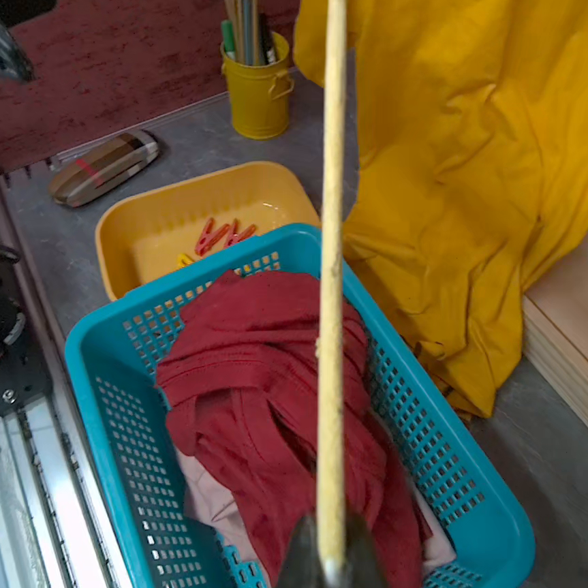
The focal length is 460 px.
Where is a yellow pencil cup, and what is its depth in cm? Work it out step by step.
Position in the image: (261, 86)
Opposite edges: (229, 94), (292, 81)
Size in pixels = √((292 − 229)² + (94 − 81)²) = 64 px
Actual size ≈ 9.5 cm
Distance from the camera = focal length × actual size / size in pixels = 460 × 9.5 / 64 = 68.3 cm
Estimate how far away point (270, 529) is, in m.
0.346
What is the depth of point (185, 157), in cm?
69.0
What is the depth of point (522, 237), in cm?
51.3
